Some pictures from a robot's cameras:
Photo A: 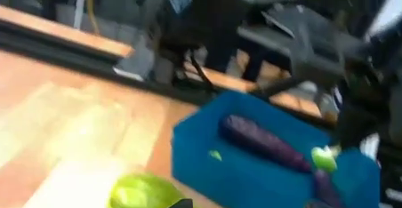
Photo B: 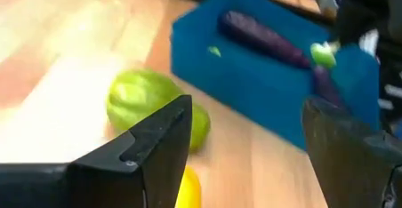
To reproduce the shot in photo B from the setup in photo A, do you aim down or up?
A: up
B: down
B
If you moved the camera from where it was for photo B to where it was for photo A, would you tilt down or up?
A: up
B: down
A
